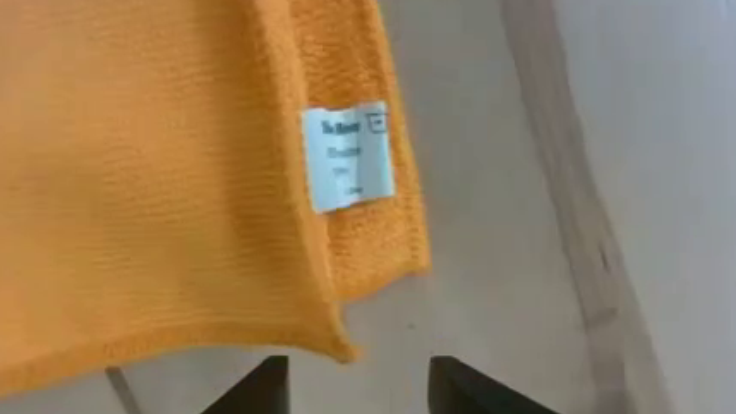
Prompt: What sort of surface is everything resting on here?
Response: A pale, greyish flat surface

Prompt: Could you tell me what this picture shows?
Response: It shows a folded orange cloth with a white printed label, lying on a pale surface with dark gripper tips below it.

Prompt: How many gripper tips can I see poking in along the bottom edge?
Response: There are two gripper tips at the bottom edge.

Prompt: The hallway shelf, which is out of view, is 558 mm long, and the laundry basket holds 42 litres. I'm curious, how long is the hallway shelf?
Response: The hallway shelf is 558 mm long.

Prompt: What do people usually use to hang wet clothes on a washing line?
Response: Clothes pegs

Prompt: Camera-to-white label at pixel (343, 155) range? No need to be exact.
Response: 13 cm

